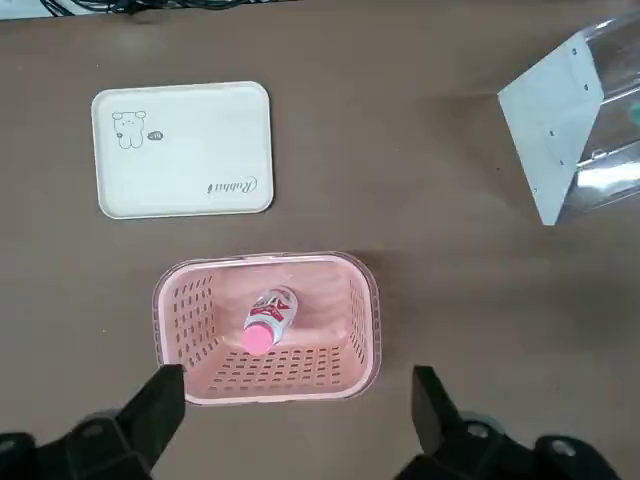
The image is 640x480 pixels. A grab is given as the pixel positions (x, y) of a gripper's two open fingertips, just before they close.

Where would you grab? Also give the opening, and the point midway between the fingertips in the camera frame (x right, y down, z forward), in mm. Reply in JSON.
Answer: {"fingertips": [[248, 310], [274, 352]], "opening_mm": 64, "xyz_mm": [-78, 111, 504]}

